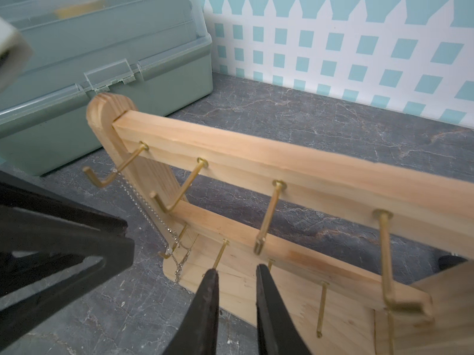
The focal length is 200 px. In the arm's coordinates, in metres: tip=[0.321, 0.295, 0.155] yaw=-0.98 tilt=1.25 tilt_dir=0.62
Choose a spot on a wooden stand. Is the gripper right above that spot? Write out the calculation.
Wooden stand: at (460, 312)
Where the gripper would land: (251, 336)
Gap right in the picture ~ 0.114 m
Gap up in the picture ~ -0.006 m (measured parallel to the ground, though from here the point appears above the landing spot)
Picture right, in the arm's axes = (cos(yaw), sin(yaw)) = (cos(-0.98), sin(-0.98)) = (0.557, -0.830)
Picture up, in the arm's axes = (-sin(yaw), cos(yaw)) = (0.830, 0.557)
Move = gap right * picture right + gap up * picture up = 0.114 * (0.557, -0.830) + (-0.006) * (0.830, 0.557) = (0.059, -0.098) m
New position = tip + move = (0.321, 0.295) + (0.059, -0.098) = (0.380, 0.197) m
Distance to move = sqrt(0.059**2 + (-0.098)**2) = 0.114 m
Lined up (within 0.02 m)? 0.114 >= 0.02, so no
